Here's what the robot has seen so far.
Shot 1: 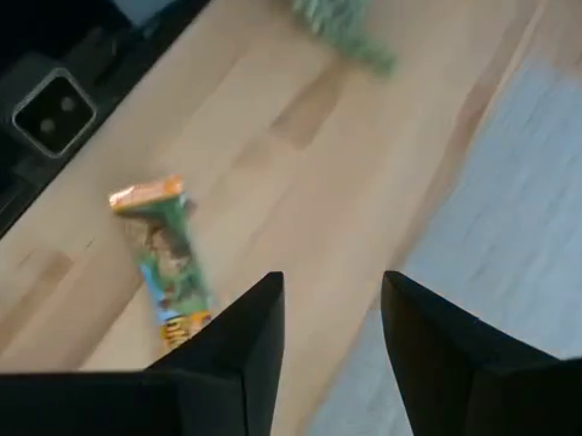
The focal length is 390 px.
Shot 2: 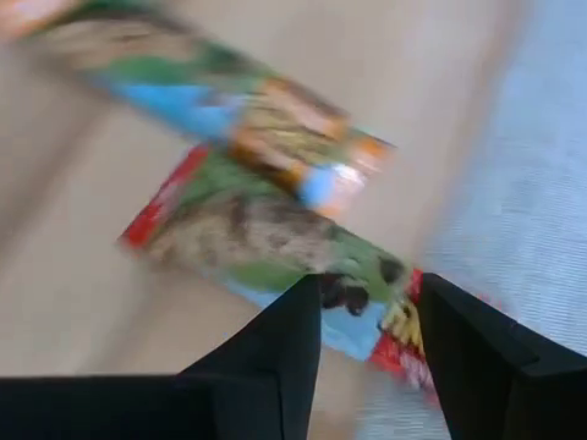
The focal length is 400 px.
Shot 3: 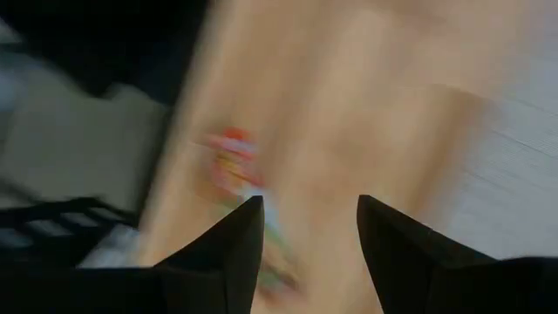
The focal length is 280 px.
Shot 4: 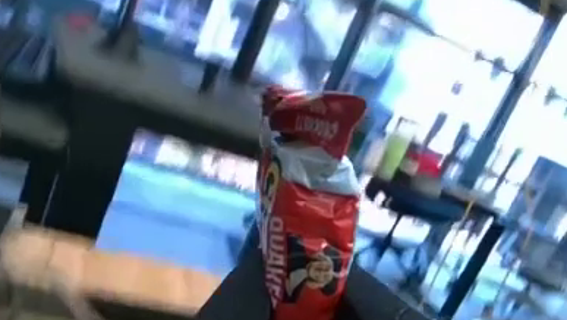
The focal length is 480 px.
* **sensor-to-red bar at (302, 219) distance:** 8 cm
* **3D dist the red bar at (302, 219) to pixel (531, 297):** 418 cm
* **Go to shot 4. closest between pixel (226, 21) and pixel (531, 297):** pixel (226, 21)
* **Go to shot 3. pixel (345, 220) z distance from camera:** 22 cm
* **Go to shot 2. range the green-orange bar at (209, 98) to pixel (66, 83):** 5 cm
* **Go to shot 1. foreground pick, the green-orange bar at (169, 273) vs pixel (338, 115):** the green-orange bar at (169, 273)
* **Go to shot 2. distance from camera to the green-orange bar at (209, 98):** 14 cm
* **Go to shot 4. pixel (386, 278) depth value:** 330 cm
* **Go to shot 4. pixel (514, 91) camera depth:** 356 cm
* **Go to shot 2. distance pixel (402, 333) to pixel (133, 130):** 12 cm
